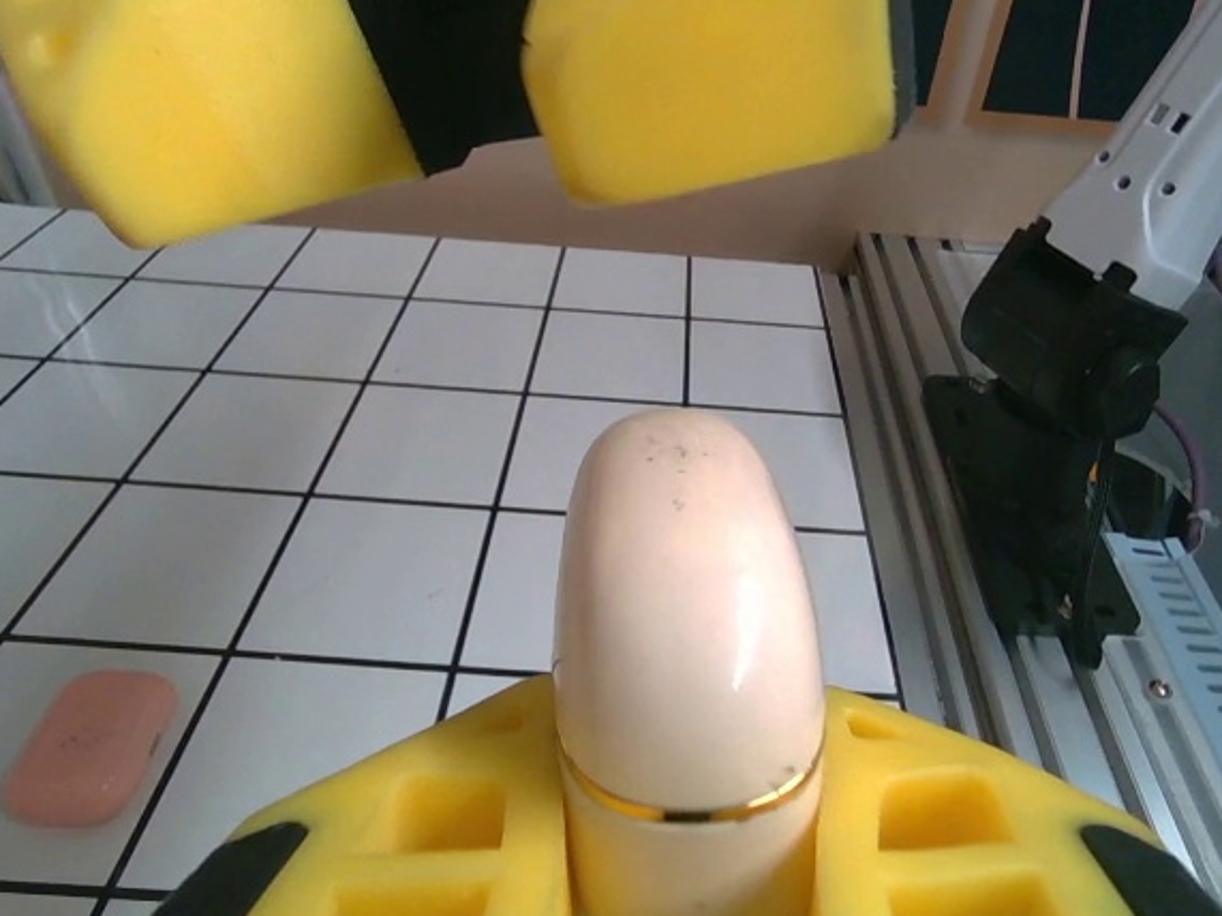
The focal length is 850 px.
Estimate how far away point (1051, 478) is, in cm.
43.9
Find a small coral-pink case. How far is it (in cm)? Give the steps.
Pixel: (78, 773)
Edge pixels: (41, 724), (142, 775)
Size in the image = sqrt((142 - 41)**2 + (775 - 724)**2) = 113 px
Real size ~ 4.4 cm
Depth = focal length * real size / size in the image = 850 * 4.4 / 113 = 33.1 cm
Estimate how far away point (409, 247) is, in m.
0.66
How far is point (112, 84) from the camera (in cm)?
8.4
